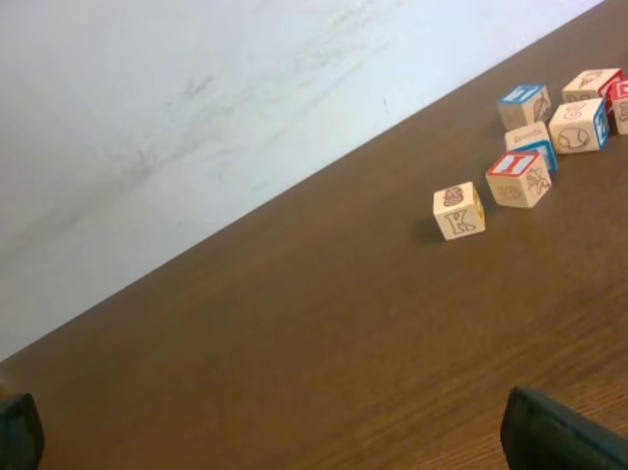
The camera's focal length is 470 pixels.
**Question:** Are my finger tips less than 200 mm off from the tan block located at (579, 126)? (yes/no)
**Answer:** no

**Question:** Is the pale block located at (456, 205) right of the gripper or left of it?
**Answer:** right

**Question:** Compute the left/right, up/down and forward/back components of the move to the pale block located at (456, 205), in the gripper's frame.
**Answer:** right by 136 mm, down by 54 mm and forward by 263 mm

